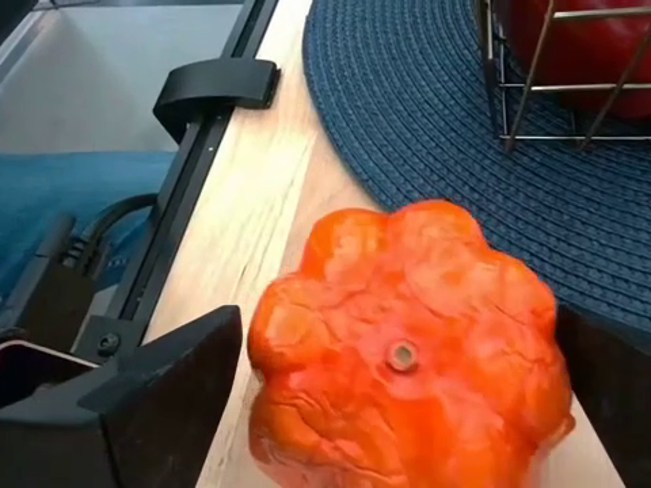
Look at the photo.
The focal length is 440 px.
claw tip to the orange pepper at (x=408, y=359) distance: 0.024 m
